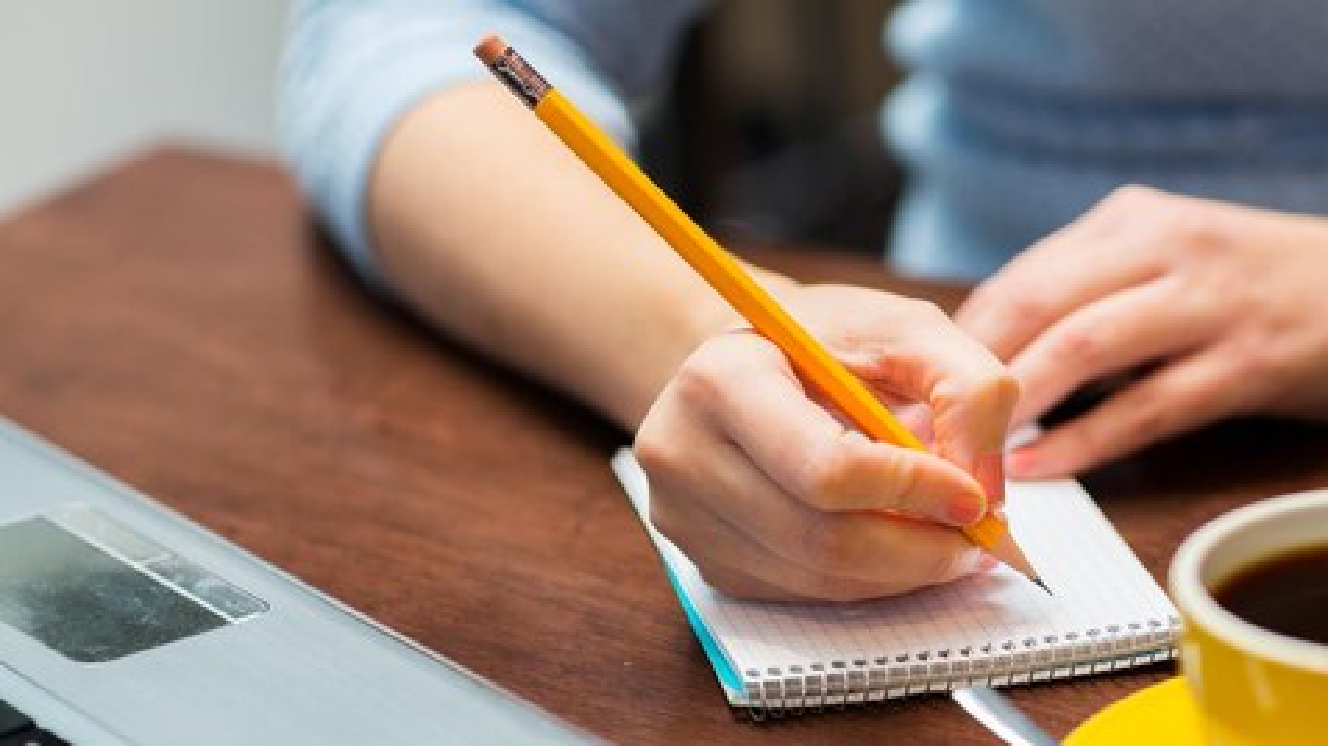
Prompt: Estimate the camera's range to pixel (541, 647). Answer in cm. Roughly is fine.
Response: 84 centimetres

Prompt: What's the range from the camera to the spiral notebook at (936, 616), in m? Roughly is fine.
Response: 0.83 metres

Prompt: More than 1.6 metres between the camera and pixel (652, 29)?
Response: No

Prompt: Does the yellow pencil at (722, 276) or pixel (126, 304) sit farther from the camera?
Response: Pixel (126, 304)

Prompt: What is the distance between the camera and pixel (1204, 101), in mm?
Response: 1143 millimetres

